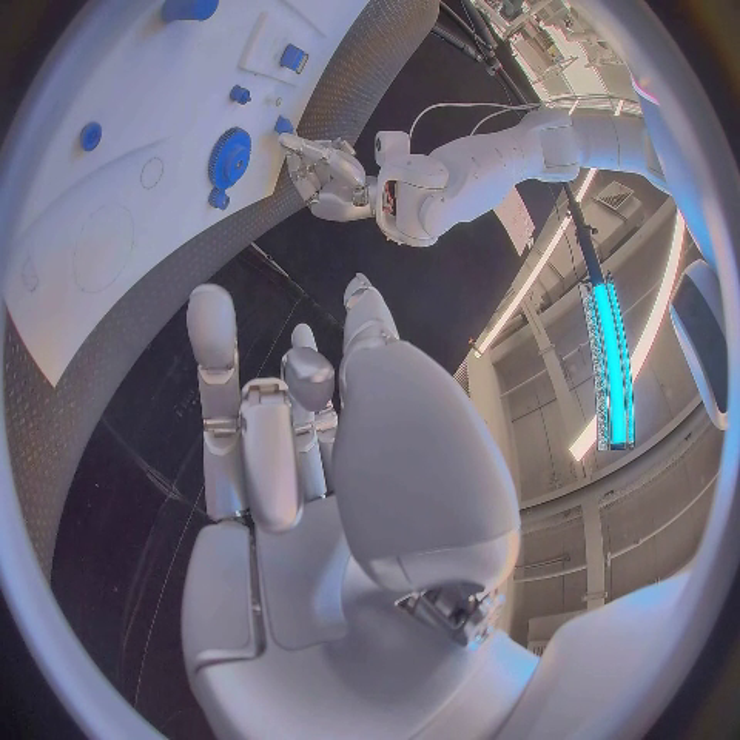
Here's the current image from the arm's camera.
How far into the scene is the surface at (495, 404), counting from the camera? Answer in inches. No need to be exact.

96 inches

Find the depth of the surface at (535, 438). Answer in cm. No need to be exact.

216 centimetres

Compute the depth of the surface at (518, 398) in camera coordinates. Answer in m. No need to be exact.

2.58 metres

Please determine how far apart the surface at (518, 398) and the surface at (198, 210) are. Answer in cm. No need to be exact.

352 centimetres

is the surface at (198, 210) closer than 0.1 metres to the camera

No

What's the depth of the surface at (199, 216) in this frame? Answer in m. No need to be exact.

0.18 metres

